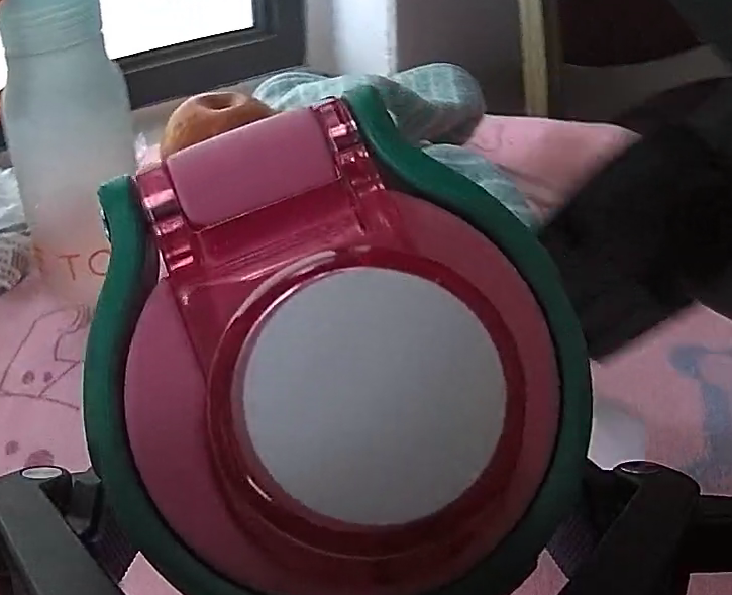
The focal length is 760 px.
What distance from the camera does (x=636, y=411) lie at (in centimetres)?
28.8

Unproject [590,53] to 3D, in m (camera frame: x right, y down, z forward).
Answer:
(0.184, -0.198, 0.571)

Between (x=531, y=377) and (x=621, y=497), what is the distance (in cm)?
2.3

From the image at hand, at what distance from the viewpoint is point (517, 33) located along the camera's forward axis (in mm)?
651

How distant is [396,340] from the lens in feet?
0.295

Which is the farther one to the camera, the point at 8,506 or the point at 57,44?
the point at 57,44

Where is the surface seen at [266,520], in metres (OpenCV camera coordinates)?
(-0.012, 0.028, 0.090)

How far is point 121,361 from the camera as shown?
3.71 inches

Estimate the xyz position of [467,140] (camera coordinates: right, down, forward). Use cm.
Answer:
(6.9, -10.5, 49.5)

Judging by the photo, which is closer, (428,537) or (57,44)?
(428,537)

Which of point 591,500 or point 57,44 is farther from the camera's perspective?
point 57,44

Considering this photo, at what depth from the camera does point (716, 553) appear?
8.9 cm

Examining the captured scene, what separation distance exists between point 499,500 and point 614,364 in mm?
237

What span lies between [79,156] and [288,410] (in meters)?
0.280

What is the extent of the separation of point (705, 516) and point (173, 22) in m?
0.642

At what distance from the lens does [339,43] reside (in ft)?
2.138

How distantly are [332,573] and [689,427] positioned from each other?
0.231 metres

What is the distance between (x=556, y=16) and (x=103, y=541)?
0.526m

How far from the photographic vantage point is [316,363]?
8.9 centimetres

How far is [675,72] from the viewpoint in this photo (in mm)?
652

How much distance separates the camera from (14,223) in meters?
0.356
